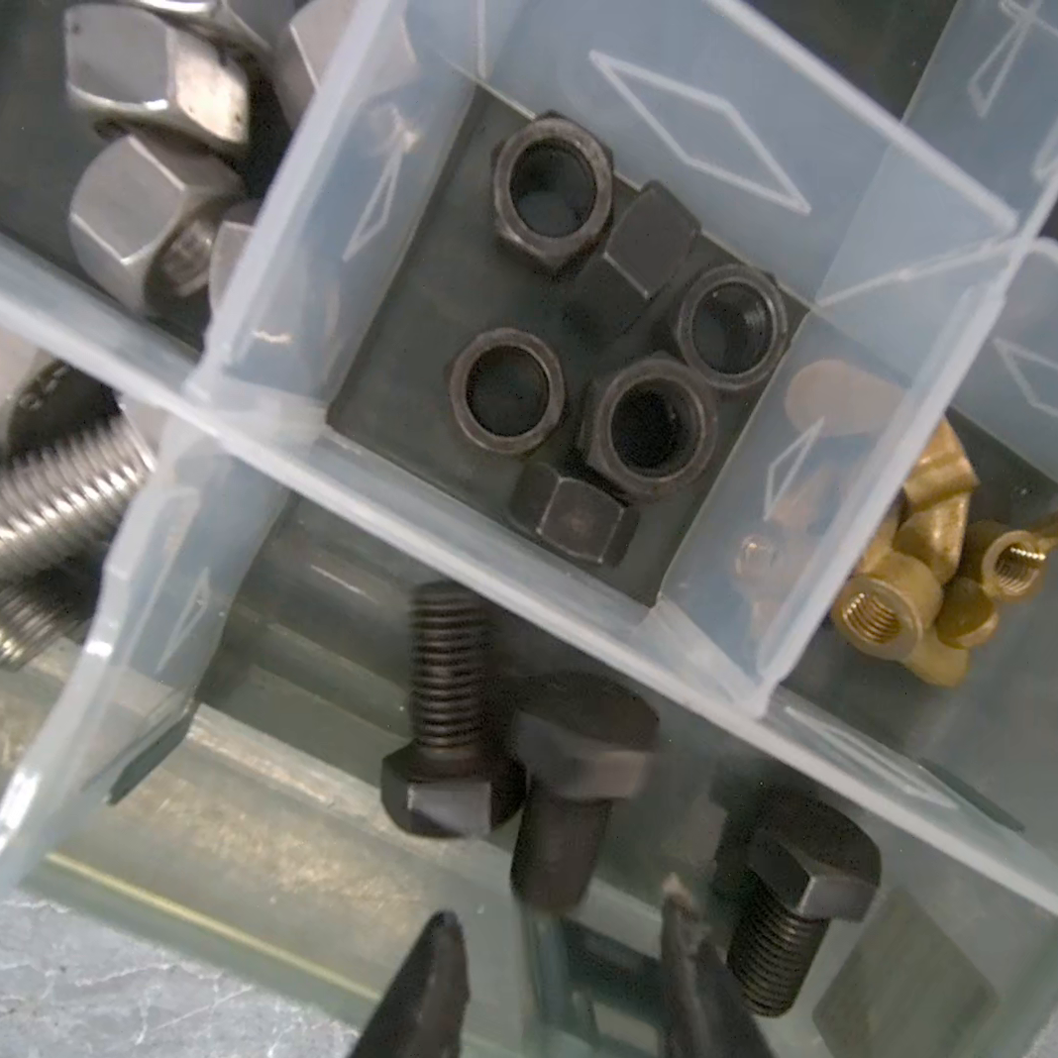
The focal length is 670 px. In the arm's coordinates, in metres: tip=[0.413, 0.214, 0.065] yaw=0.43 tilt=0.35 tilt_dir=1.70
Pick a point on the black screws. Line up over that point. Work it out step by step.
Black screws: at (460, 740)
Spot straight below the gripper: (558, 864)
Offset right in the picture ≈ -0.018 m
Offset up in the picture ≈ 0.020 m
Picture right, in the arm's axes = (cos(yaw), sin(yaw)) = (cos(0.43), sin(0.43)) = (0.909, 0.417)
Picture up, in the arm's axes = (-sin(yaw), cos(yaw)) = (-0.417, 0.909)
Move = offset right × picture right + offset up × picture up = -0.018 × (0.909, 0.417) + 0.020 × (-0.417, 0.909) = (-0.025, 0.011) m
New position = tip + move = (0.413, 0.214) + (-0.025, 0.011) = (0.388, 0.225) m
Distance to move = √((-0.025)² + 0.011²) = 0.027 m
Lined up to begin with (within 0.02 m)? 0.027 ≥ 0.02, so no
